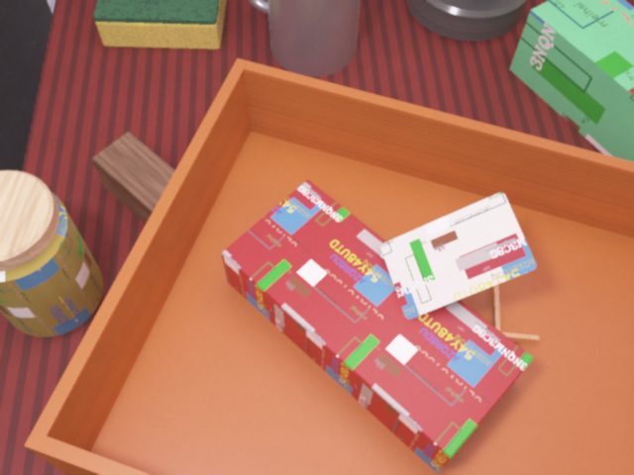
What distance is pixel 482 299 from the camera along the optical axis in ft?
1.606

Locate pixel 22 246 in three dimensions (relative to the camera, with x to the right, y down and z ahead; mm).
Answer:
(-166, 5, 384)

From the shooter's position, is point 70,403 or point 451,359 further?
point 451,359

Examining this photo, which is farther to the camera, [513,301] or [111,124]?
[111,124]

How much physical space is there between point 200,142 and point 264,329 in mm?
136

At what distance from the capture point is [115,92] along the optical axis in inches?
23.15

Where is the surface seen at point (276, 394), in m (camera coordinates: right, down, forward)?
(-0.027, 0.104, 0.452)

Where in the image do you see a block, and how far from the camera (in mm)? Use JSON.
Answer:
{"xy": [133, 174], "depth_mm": 496}

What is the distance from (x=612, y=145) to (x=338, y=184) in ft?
0.730

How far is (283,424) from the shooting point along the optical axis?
1.452 feet

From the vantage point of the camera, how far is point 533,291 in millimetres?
493

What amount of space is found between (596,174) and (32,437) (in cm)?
39.3

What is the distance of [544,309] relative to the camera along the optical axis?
0.486m

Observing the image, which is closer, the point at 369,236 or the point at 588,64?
the point at 369,236

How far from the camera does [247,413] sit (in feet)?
1.463

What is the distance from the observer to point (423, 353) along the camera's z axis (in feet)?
1.377

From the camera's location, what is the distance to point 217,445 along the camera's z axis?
43.5cm

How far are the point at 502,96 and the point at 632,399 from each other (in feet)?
0.893
